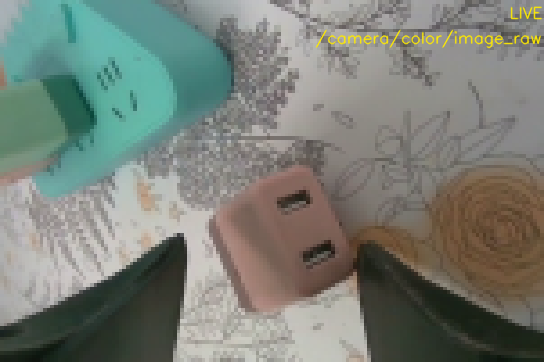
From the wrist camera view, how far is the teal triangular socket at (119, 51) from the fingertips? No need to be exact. 95 millimetres.
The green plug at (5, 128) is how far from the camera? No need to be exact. 176 millimetres.
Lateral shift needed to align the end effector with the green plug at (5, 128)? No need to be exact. Left by 101 millimetres.
